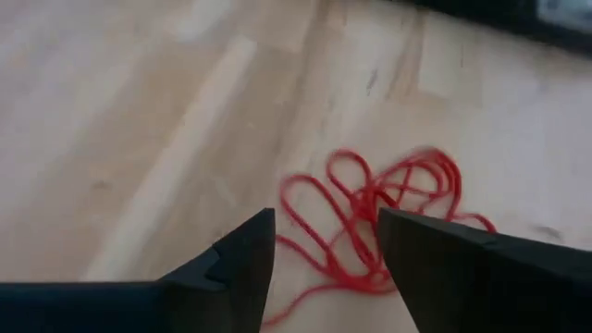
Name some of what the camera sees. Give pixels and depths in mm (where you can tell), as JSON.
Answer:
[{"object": "red rubber bands", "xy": [370, 232]}, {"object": "table", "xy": [121, 121], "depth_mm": 168}]

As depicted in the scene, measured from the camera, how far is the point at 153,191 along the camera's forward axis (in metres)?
0.150

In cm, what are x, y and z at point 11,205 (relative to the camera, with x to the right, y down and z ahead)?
(-13.3, 1.7, 13.8)

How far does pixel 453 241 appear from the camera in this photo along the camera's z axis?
2.80 inches

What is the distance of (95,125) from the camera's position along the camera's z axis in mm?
165

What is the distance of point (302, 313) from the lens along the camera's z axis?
13.2 centimetres

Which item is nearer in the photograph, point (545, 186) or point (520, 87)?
point (545, 186)

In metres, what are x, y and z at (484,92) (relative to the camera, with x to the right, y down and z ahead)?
(0.135, -0.055, 0.216)

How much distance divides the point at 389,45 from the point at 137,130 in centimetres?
18.7

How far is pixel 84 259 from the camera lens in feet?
0.430

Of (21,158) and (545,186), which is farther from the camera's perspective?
(545,186)

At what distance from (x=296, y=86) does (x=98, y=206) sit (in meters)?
0.131

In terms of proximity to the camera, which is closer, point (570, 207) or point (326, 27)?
point (570, 207)

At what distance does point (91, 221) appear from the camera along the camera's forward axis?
139mm

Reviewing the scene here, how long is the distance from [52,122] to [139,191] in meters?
0.067

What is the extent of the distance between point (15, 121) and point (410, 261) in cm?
20.5

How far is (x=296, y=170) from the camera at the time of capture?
0.166 metres

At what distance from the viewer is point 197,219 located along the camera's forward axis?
0.479 feet
